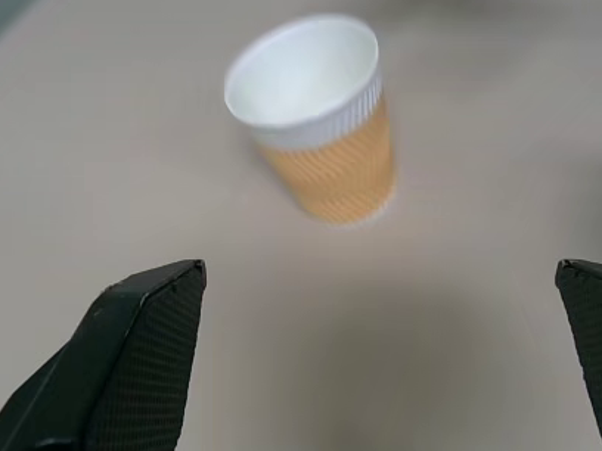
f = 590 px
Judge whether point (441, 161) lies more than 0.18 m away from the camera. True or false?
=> true
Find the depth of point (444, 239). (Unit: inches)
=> Roughly 11.5 in.
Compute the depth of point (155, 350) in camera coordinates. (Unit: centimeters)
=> I'd say 7.8 cm.
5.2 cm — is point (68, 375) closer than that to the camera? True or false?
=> false
